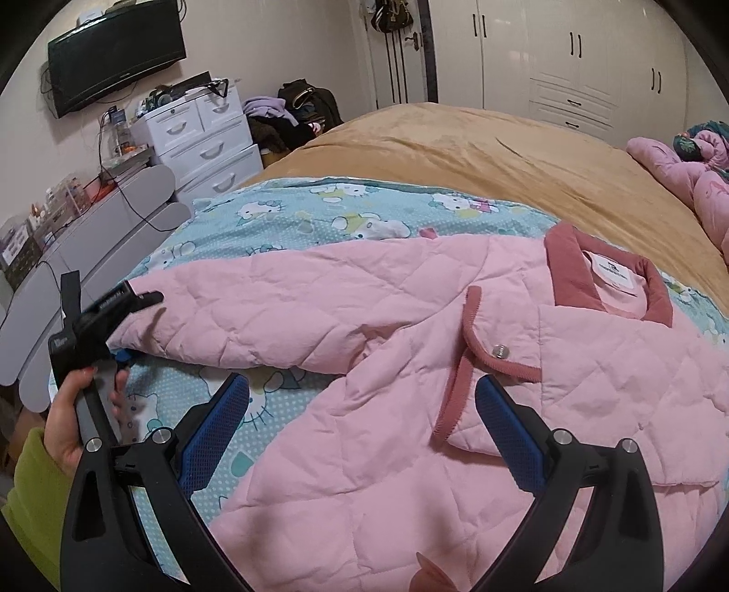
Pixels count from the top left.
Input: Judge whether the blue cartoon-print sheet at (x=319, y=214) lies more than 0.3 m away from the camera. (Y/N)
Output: Y
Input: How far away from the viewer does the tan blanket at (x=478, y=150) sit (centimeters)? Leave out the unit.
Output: 64
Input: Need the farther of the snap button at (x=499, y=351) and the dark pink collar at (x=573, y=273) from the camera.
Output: dark pink collar
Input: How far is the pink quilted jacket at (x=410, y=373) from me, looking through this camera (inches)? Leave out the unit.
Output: 9
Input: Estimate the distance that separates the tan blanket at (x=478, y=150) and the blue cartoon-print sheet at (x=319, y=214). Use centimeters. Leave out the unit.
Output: 51
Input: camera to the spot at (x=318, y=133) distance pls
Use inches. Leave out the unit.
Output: 61
